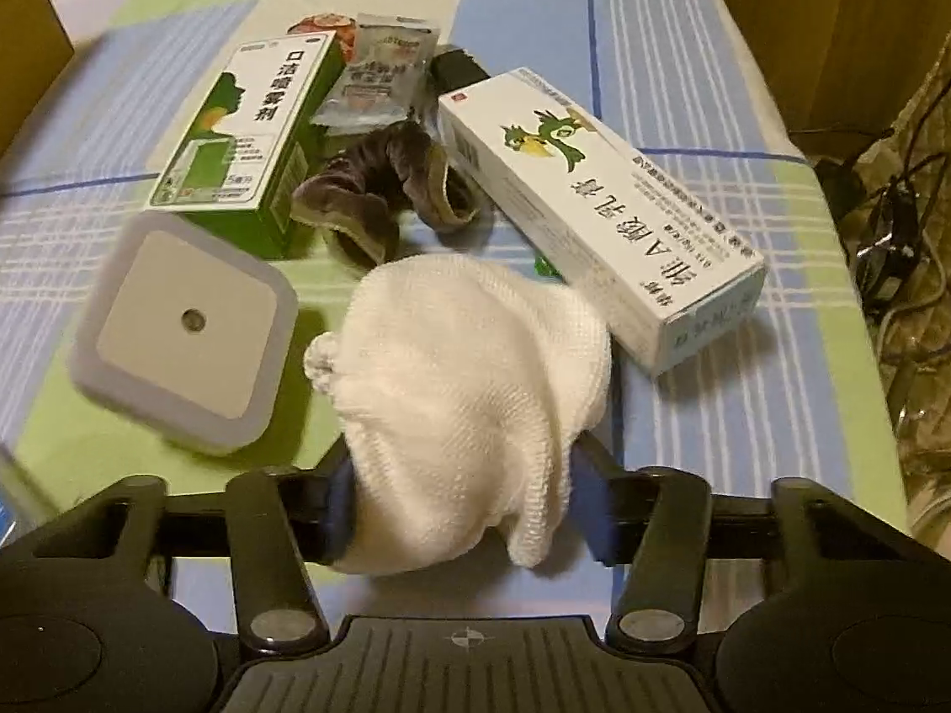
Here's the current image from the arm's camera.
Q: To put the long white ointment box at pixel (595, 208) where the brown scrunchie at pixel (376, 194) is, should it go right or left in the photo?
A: left
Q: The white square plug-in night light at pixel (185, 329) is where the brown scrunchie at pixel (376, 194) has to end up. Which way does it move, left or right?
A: left
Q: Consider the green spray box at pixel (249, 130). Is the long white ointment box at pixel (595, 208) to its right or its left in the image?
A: right
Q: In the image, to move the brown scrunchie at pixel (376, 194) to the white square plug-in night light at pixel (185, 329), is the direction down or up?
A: down
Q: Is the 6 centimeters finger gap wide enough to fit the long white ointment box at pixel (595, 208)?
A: yes
